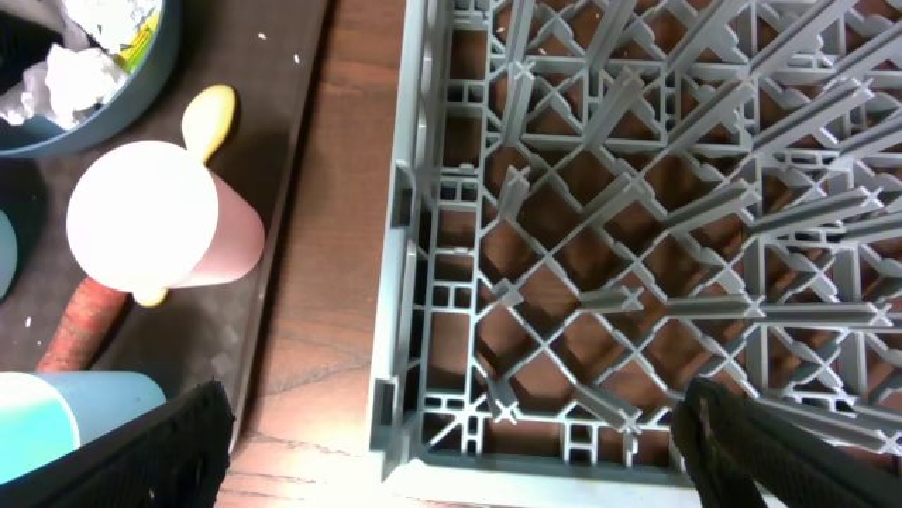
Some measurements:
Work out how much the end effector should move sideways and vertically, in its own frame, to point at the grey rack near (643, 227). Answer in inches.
4.9 in to the right, 1.5 in down
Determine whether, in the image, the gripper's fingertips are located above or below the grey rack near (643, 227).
Below
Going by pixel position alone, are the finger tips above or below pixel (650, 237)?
Below
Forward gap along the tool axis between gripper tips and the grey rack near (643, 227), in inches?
Approx. 8.0 in
